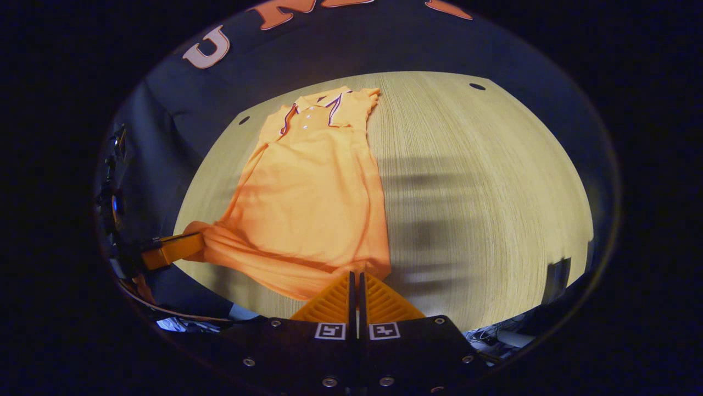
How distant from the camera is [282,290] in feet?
0.545

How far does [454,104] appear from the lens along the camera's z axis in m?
0.284

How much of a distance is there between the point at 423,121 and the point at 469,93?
24.9cm

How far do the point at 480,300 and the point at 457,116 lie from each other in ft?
1.146

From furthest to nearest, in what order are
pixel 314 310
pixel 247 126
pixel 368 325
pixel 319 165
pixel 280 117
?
pixel 247 126 → pixel 280 117 → pixel 319 165 → pixel 314 310 → pixel 368 325

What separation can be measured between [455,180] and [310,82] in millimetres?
647

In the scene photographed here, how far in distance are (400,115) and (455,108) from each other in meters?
0.133

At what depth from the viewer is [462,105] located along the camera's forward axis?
27.8 centimetres

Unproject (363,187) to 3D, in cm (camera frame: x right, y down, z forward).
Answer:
(1.5, -2.2, 22.6)

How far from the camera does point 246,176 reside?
0.295 metres

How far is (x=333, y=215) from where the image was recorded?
0.713 feet

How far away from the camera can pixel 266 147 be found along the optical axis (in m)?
0.330

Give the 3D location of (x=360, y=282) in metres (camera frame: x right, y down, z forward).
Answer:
(0.006, 0.071, 0.125)

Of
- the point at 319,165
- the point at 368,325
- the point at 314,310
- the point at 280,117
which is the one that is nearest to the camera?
the point at 368,325

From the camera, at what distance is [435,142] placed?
0.242 meters

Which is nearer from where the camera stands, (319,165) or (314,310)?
(314,310)

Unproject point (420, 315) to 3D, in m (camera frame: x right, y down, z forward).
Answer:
(0.040, 0.076, 0.078)

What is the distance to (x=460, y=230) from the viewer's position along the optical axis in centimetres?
17.3

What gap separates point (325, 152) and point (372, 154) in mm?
77

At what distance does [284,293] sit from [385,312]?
0.132 metres

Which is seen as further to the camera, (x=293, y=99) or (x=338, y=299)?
(x=293, y=99)

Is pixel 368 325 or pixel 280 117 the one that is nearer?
pixel 368 325

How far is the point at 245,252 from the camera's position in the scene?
183 millimetres
